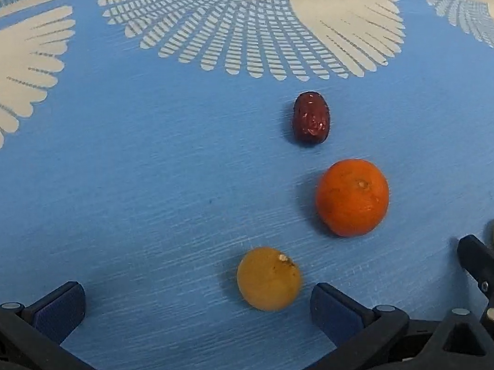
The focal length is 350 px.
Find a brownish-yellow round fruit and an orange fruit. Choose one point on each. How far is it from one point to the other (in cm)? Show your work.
Brownish-yellow round fruit: pixel (268, 278), depth ~ 13.0 cm
Orange fruit: pixel (353, 190), depth ~ 14.1 cm
Difference in the image plane ~ 5.4 cm
Depth difference = 14.1 - 13.0 = 1.1 cm
Straight-line distance = sqrt(difference in the image plane**2 + depth difference**2) = sqrt(5.4**2 + 1.1**2) = 5.5 cm
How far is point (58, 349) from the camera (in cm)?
7.2
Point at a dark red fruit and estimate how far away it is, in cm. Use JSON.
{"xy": [309, 110], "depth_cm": 17.4}
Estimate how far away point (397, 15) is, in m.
0.244
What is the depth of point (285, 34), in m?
0.227
